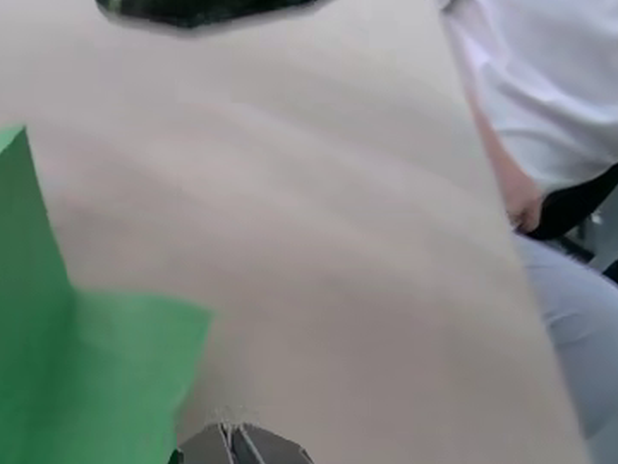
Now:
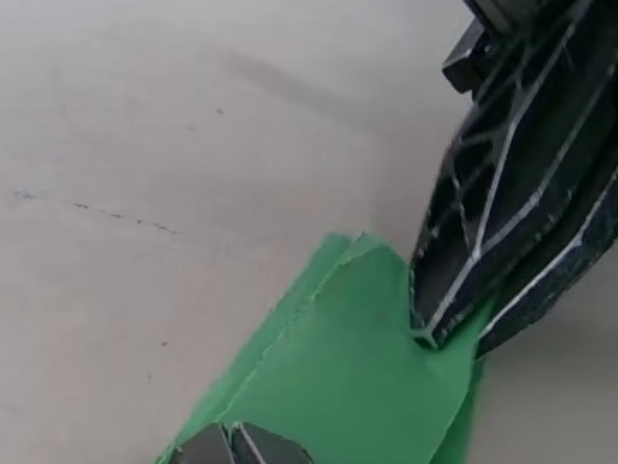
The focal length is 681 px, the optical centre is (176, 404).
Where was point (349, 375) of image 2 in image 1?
hidden
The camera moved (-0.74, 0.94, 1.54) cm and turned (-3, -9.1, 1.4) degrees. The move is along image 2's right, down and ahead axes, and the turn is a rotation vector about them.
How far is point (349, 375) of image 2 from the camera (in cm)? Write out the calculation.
Same point in image 1: hidden, so can't triangulate
Estimated depth ≈ 11.8 cm
